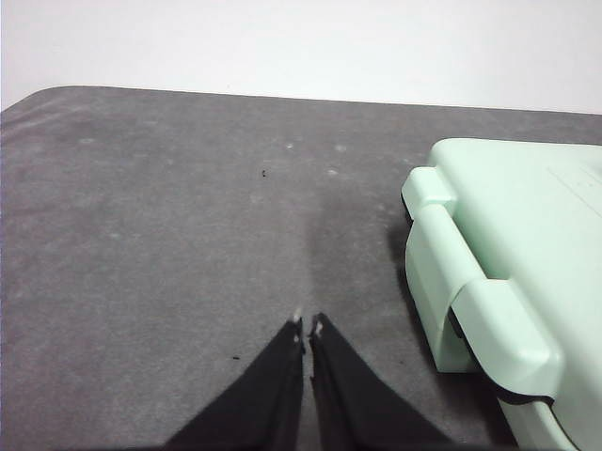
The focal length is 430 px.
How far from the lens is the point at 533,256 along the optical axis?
20.9 cm

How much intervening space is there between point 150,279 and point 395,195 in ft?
0.817

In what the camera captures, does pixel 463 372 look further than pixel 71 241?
No

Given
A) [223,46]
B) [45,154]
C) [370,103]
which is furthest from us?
[370,103]

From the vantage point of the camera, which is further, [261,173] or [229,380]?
[261,173]

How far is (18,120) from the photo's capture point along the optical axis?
0.524 metres

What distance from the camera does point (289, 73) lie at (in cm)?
66.5

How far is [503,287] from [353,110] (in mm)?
498

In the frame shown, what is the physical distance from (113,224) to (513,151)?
321 mm

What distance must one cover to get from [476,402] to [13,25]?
2.386 ft

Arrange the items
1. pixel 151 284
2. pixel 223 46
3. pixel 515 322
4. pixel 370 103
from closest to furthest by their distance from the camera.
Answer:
pixel 515 322 → pixel 151 284 → pixel 223 46 → pixel 370 103

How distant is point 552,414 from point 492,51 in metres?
0.630

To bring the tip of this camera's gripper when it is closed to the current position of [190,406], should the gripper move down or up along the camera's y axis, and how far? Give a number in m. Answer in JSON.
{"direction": "down", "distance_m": 0.065}

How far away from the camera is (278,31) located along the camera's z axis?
0.628m

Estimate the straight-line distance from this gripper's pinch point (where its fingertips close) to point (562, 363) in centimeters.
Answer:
11.1

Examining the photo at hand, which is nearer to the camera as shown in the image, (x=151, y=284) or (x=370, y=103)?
(x=151, y=284)

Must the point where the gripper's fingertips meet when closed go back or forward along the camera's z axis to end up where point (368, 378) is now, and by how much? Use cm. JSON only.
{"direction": "back", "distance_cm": 3.9}

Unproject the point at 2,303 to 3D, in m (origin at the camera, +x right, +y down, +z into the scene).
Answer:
(-0.195, 0.050, 0.273)

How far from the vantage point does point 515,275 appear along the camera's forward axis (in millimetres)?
205

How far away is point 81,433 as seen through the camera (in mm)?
208

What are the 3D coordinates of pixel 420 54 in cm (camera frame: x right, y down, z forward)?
(17.4, -26.4, 66.2)

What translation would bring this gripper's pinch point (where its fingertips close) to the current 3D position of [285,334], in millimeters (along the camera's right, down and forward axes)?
(-7, -3, -18)

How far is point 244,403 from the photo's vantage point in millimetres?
77

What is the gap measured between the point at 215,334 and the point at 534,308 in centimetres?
17.8

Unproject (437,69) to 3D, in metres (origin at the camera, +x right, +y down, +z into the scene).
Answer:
(0.204, -0.246, 0.677)

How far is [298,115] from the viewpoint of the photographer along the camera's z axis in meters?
0.621

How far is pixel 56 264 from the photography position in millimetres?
309
